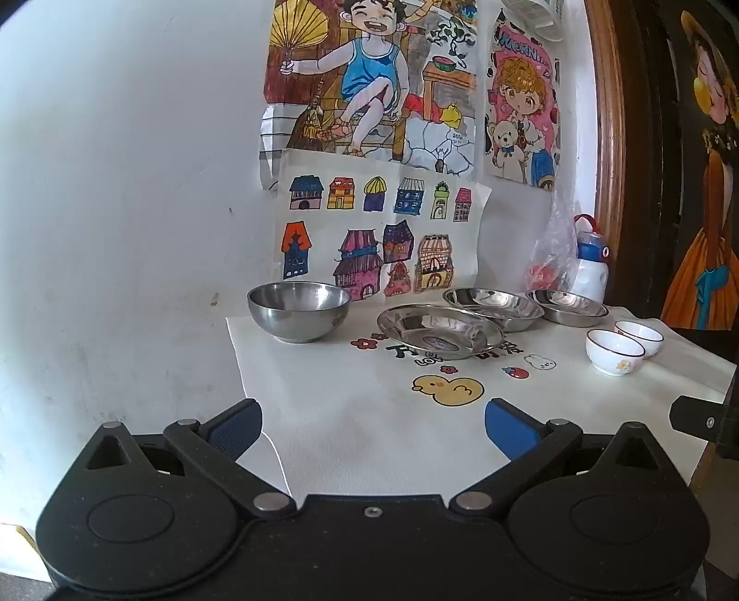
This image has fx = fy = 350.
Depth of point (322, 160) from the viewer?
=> 440 mm
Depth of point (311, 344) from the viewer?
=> 394 mm
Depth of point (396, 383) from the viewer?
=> 326 mm
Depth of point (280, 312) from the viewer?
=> 358 mm
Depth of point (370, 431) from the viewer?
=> 254 mm
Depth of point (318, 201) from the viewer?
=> 456 mm
